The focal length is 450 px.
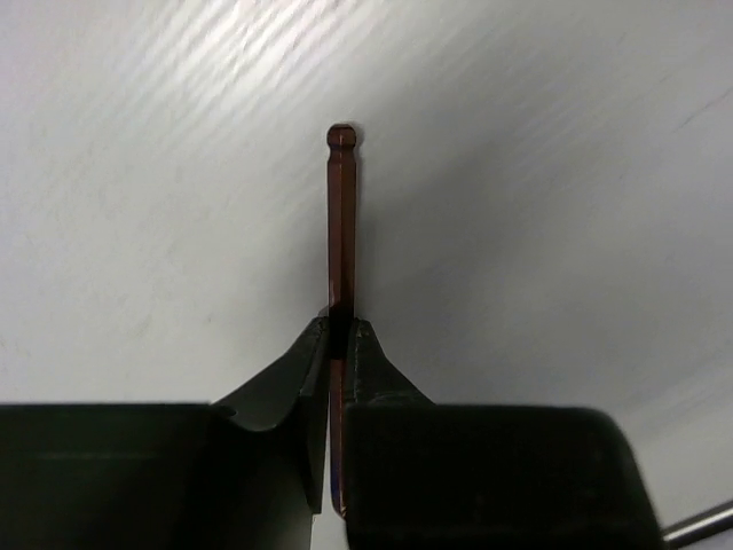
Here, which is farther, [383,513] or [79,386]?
[79,386]

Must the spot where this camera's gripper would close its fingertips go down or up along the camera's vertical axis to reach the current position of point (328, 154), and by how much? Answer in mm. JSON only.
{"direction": "up", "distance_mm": 52}

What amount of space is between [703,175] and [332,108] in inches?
4.19

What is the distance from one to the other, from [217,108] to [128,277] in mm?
62

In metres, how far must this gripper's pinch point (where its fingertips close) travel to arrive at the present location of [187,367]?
0.058

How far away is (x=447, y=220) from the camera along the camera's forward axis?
0.133m

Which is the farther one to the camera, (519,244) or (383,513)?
(519,244)

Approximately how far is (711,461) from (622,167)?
0.130 m

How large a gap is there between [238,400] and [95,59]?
9.9 centimetres

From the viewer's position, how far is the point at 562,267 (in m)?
0.139

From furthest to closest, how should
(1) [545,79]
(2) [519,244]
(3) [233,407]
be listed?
(2) [519,244] → (1) [545,79] → (3) [233,407]

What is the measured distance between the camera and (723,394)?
16.0 cm

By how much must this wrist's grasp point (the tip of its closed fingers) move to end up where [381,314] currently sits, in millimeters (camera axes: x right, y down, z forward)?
(13, -5, -2)

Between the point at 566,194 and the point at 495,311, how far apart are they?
42mm

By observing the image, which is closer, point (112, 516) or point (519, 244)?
point (112, 516)

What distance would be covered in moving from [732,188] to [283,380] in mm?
136

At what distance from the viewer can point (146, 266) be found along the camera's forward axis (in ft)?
0.466

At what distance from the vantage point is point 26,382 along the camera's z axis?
16.3 cm

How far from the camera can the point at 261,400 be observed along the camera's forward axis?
81mm

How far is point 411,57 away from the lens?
0.376ft

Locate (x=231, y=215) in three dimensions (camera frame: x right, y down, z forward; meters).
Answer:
(-0.038, -0.019, 0.134)

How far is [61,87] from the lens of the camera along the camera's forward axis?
119 mm

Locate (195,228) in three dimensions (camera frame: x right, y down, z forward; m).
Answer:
(-0.049, -0.015, 0.136)

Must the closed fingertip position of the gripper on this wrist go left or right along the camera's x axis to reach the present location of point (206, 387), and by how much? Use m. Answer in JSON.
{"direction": "left", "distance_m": 0.050}

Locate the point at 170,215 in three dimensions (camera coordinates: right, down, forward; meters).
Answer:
(-0.056, -0.019, 0.135)

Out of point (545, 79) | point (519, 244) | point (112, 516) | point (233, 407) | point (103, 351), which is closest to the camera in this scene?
point (112, 516)

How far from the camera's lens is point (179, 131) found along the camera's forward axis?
0.406 feet
